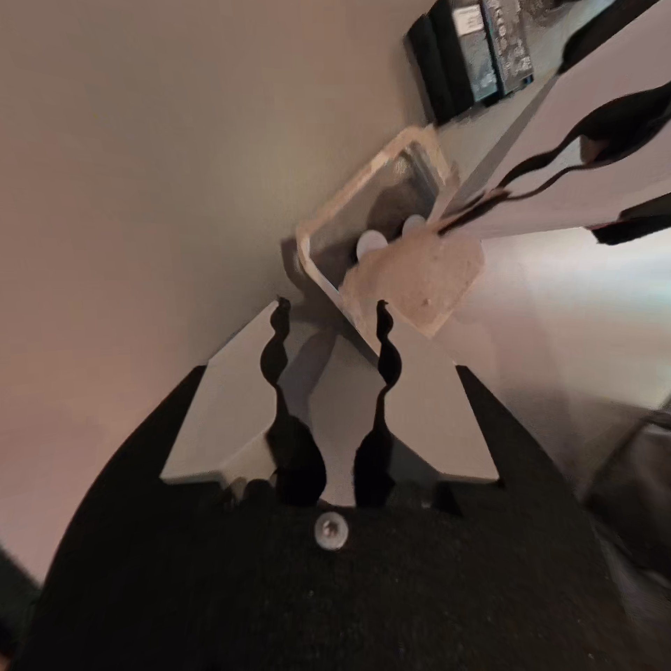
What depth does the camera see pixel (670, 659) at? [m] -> 0.23
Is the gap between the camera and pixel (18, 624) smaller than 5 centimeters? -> Nope
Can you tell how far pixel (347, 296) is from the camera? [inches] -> 7
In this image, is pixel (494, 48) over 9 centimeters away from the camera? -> Yep
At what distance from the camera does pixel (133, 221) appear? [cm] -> 13
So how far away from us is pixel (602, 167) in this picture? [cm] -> 11
